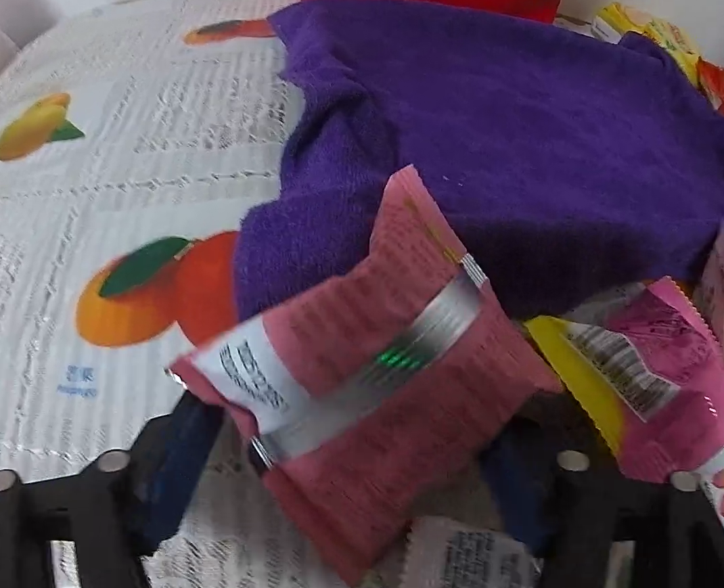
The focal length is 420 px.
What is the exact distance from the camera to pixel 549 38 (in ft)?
0.82

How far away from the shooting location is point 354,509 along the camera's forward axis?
9.0 cm

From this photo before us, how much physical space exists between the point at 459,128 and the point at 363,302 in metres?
0.16

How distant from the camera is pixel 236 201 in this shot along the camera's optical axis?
0.546ft

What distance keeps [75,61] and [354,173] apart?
0.921ft

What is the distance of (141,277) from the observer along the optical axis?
144 mm

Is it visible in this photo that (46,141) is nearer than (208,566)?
No

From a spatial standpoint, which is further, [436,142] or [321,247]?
[436,142]

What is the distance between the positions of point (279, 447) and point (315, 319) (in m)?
0.03

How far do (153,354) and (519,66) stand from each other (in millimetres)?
289

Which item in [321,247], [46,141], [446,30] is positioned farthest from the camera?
[446,30]

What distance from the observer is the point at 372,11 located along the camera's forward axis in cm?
22.6

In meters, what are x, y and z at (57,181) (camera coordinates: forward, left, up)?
(0.165, 0.156, 0.056)

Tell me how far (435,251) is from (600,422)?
0.217 feet

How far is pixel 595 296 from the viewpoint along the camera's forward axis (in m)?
0.16

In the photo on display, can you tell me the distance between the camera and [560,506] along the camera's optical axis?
6.6 cm

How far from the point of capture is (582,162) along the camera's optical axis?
204mm

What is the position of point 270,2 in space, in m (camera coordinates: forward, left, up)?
(0.298, 0.080, 0.260)

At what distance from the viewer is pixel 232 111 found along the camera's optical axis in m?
0.20

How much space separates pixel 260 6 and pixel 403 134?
225 mm

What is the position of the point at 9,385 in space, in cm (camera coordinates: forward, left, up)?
(11.3, 13.2, -3.7)

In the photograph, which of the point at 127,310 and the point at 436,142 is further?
the point at 436,142

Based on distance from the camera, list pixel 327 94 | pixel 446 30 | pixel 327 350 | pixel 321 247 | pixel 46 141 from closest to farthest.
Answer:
1. pixel 327 350
2. pixel 321 247
3. pixel 327 94
4. pixel 46 141
5. pixel 446 30
